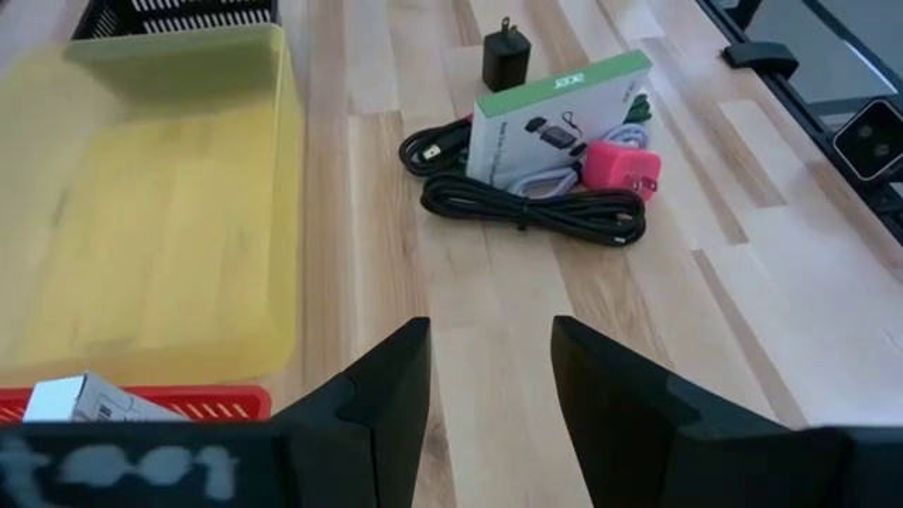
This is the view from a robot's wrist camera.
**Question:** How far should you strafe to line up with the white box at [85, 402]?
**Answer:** 12.2 centimeters to the left, more or less.

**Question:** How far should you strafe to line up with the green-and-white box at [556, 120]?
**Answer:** 5.3 centimeters to the right, more or less.

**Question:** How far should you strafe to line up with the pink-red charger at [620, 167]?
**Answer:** 9.4 centimeters to the right, more or less.

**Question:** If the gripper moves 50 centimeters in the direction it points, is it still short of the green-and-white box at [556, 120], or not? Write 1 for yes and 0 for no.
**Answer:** 0

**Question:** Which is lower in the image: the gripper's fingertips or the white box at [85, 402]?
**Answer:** In the image, the white box at [85, 402] appears lower than the gripper's fingertips.

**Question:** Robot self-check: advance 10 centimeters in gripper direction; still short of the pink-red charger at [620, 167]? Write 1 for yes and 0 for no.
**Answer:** 1

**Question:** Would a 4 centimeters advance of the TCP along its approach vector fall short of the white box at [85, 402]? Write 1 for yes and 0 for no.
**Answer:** 0

